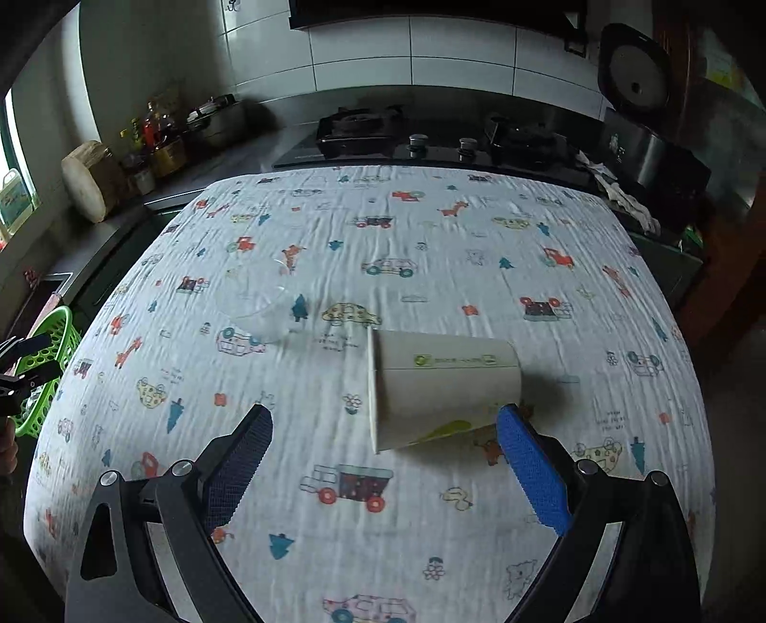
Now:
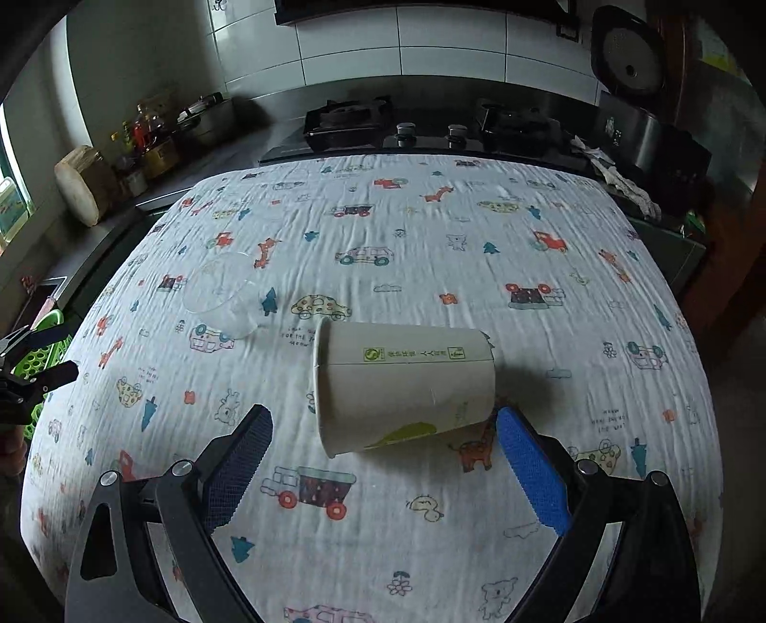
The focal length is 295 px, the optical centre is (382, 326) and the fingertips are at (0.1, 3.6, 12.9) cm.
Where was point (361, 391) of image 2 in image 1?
[412, 393]
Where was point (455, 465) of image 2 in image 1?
[481, 460]
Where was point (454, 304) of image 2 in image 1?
[475, 315]
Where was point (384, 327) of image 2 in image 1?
[425, 336]
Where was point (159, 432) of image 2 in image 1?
[187, 434]
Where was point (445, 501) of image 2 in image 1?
[473, 491]
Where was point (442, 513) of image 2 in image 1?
[471, 503]
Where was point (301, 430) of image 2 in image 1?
[339, 430]
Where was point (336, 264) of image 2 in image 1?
[363, 274]
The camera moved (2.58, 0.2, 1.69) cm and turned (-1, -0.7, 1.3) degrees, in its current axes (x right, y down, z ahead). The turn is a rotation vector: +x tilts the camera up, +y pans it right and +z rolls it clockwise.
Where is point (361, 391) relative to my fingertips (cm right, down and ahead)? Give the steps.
In image 1: (412, 393)
Lens distortion: small
Corrected for the turn = (412, 393) rotated by (1, 0.7, -1.3) degrees = (417, 387)
Shift in x = 417 - 361 = 56 px
Pixels from centre = 417 - 382 = 35 px
Depth = (focal length * move right - pixels from centre * move ahead) / shift = (295 * 2.58 - 35 * 1.69) / 56 = (761.1 - 59.15) / 56 = 701.95 / 56 = 12.5 cm
Right of the camera = (x - centre x) * depth / focal length = (361 - 382) * 12.5 / 295 = -0.9 cm
Down from the camera = (y - centre y) * depth / focal length = (391 - 326) * 12.5 / 295 = 2.8 cm
From the fingertips = (right, down, depth) - fingertips = (-0.9, 2.8, 12.5) - (0.1, 3.6, 12.9) = (-1.0, -0.8, -0.4) cm
Would closing now pinch that exact spot? yes
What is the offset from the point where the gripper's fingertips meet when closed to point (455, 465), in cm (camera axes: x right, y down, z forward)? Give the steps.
In image 1: (481, 460)
Lens distortion: too large to triangulate
Depth by eye ~ 15.1 cm
Right of the camera ~ 4.2 cm
Down from the camera ~ 7.9 cm
From the fingertips = (right, down, depth) - fingertips = (4.2, 7.9, 15.1) - (0.1, 3.6, 12.9) = (4.1, 4.3, 2.2) cm
Would closing now pinch that exact spot? no
